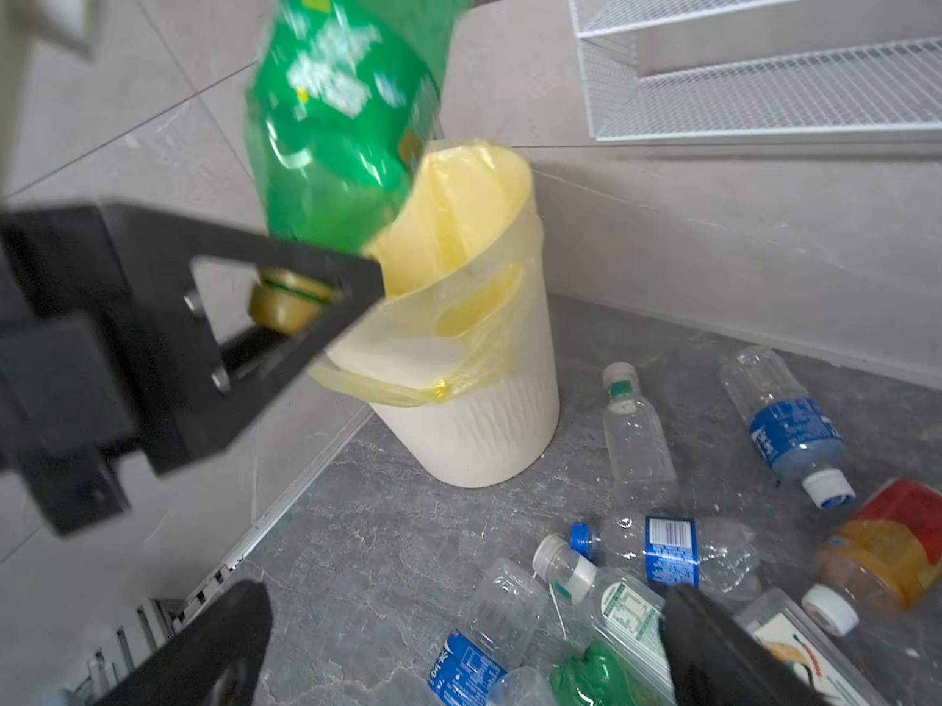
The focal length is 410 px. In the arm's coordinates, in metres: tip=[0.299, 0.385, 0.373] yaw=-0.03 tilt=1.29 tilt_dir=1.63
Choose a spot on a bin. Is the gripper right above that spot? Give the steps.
Bin: pixel (475, 436)
Going straight down, the gripper lands: below the image
Offset right in the image ≈ -0.058 m
Offset up in the image ≈ 0.232 m
Image right, in the arm's axes = (cos(yaw), sin(yaw)) = (cos(-0.03), sin(-0.03)) = (1.000, -0.030)
Image up, in the arm's axes = (-sin(yaw), cos(yaw)) = (0.030, 1.000)
Move = offset right × image right + offset up × image up = -0.058 × (1.000, -0.030) + 0.232 × (0.030, 1.000) = (-0.051, 0.234) m
New position = tip + move = (0.299, 0.385) + (-0.051, 0.234) = (0.248, 0.619) m
Distance to move = √((-0.051)² + 0.234²) = 0.239 m
Lined up (within 0.02 m)? 0.239 ≥ 0.02, so no
